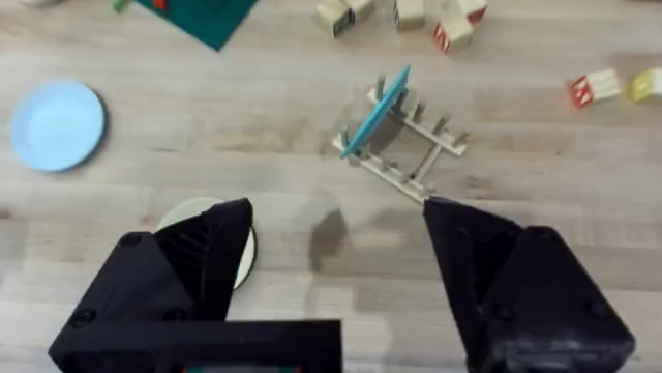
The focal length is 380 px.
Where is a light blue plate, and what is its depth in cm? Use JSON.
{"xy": [57, 123], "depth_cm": 45.9}
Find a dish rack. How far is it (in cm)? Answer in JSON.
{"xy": [415, 150], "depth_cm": 43.5}
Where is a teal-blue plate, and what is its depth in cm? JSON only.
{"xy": [374, 114], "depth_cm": 32.5}
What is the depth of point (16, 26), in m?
0.491
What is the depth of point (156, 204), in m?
0.439
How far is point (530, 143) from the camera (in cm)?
43.1
